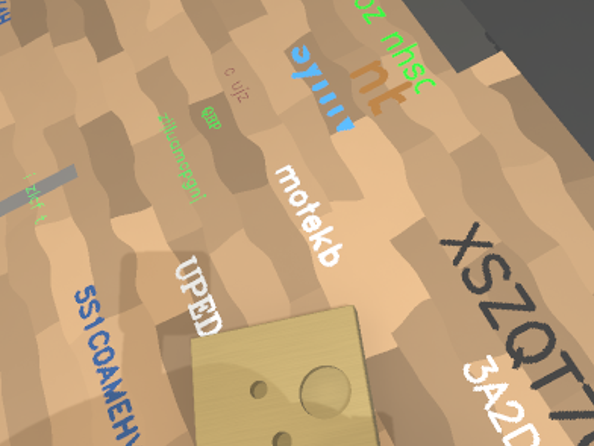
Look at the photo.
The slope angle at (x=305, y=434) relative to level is 0°.
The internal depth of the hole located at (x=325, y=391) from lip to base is 5 millimetres.
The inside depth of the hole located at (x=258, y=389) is 5 millimetres.
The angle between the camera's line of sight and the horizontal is 60°.
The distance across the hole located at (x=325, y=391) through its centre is 22 millimetres.
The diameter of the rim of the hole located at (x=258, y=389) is 8 millimetres.
